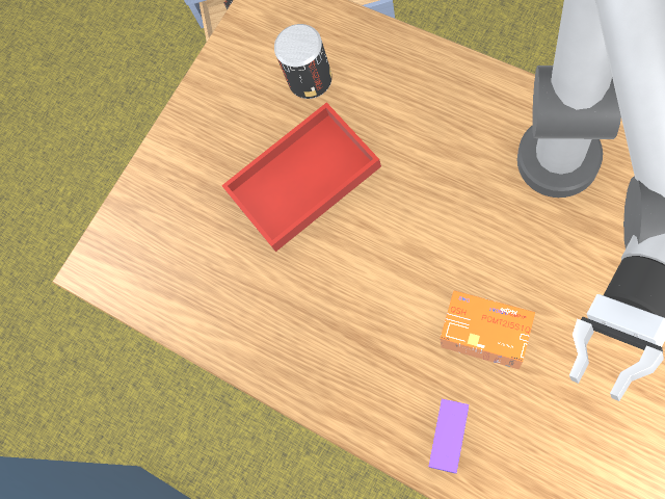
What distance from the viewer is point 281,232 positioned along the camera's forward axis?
47.41 inches

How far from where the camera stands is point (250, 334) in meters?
1.167

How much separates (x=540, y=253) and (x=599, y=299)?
33.4cm

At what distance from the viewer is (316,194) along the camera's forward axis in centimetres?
121.4

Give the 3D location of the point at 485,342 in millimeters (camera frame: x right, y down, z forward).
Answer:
(206, 125, 1036)

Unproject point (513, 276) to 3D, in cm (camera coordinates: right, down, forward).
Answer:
(26.6, 3.9, 113.0)

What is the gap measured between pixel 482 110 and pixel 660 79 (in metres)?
0.472

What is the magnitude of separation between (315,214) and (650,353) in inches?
22.37

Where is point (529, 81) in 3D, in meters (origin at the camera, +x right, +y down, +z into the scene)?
(0.312, -0.265, 1.217)

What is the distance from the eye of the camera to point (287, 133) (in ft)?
4.013

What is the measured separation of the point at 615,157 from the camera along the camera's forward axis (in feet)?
3.802

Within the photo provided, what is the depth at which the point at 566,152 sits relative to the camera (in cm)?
105.5

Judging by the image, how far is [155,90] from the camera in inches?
88.80

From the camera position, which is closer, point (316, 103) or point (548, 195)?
point (548, 195)

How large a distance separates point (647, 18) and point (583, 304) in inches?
18.77

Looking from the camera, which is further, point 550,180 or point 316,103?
point 316,103

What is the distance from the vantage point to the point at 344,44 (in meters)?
1.289

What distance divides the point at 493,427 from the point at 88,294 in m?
0.652

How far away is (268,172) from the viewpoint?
4.062 feet

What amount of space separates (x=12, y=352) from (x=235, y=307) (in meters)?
1.159
